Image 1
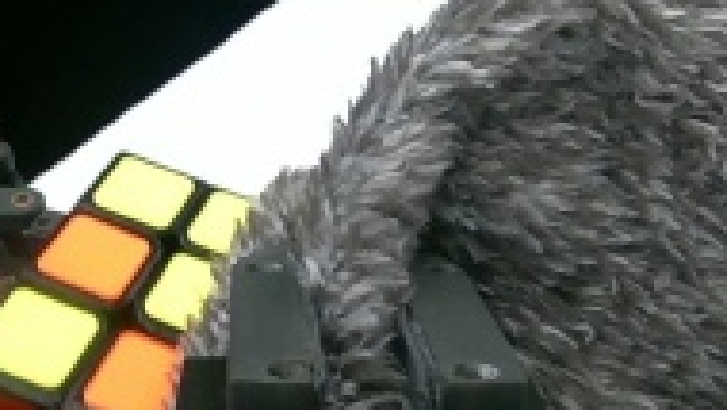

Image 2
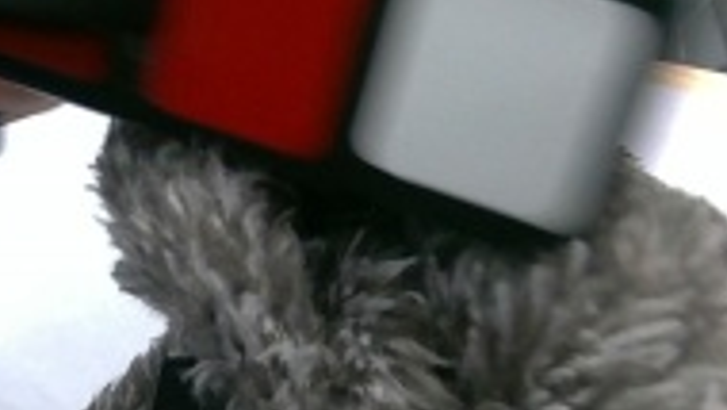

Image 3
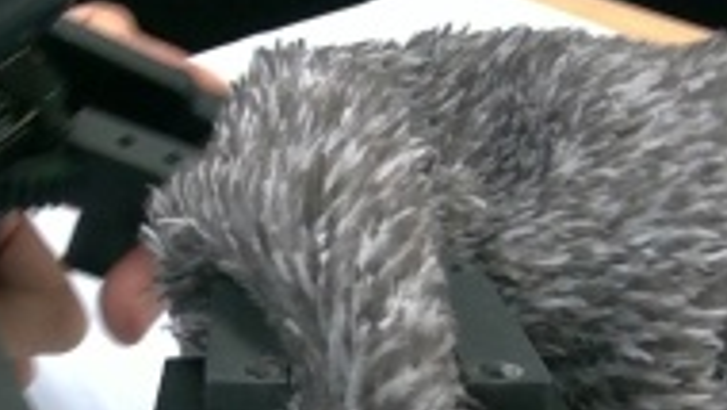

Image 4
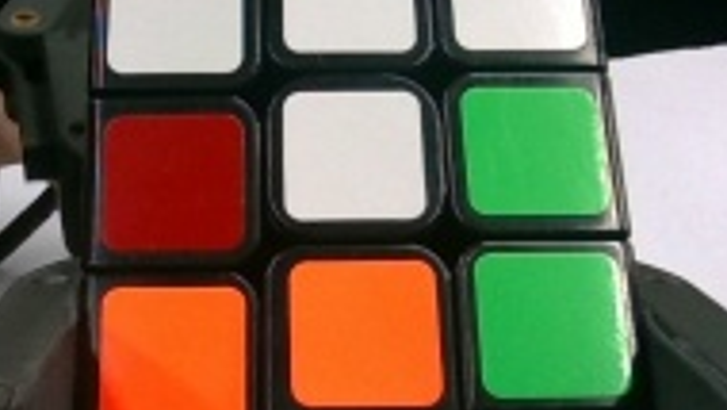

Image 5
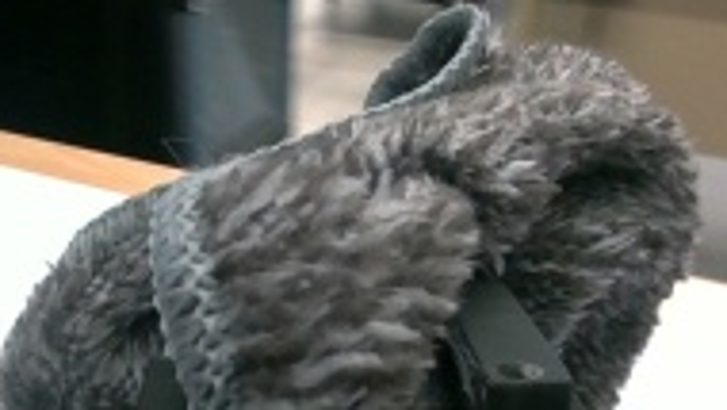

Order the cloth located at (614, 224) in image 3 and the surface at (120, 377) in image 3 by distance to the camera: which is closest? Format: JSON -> {"result": "cloth located at (614, 224) in image 3"}
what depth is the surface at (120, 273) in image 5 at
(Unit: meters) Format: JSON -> {"result_m": 0.09}
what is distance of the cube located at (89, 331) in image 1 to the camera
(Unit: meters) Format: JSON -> {"result_m": 0.15}
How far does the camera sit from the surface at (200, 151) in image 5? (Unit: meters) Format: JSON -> {"result_m": 1.89}
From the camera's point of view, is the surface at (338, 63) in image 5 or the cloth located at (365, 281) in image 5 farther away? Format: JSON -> {"result": "surface at (338, 63) in image 5"}
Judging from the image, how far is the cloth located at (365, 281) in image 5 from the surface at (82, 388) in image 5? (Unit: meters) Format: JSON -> {"result_m": 0.04}
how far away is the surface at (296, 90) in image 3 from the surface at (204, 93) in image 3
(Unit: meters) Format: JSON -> {"result_m": 0.08}
